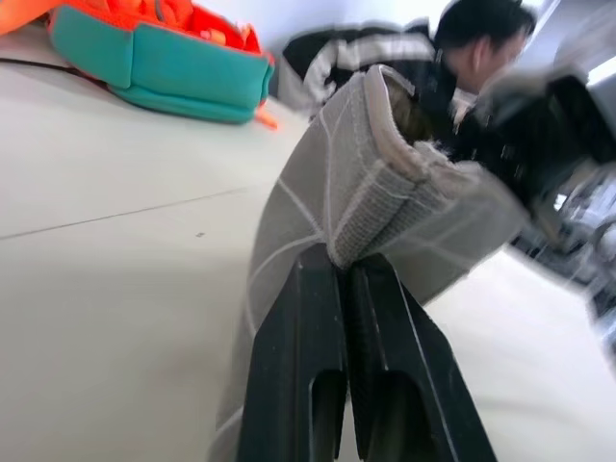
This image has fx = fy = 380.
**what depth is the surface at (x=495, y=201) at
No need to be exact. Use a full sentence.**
In this image, the depth of the surface at (x=495, y=201) is roughly 9 centimetres.

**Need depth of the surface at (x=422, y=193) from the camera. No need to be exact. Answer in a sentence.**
The camera's distance to the surface at (x=422, y=193) comes out to 7 centimetres.

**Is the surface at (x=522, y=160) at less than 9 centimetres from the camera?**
No.

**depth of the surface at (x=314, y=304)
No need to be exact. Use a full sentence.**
In camera coordinates, the surface at (x=314, y=304) has a depth of 6 centimetres.

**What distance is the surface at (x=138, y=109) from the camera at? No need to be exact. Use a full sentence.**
Measured from the camera, the surface at (x=138, y=109) is 47 centimetres away.

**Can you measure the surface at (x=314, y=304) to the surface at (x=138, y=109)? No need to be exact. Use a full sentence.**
In the real scene, the surface at (x=314, y=304) and the surface at (x=138, y=109) are separated by 48 centimetres, point to point.

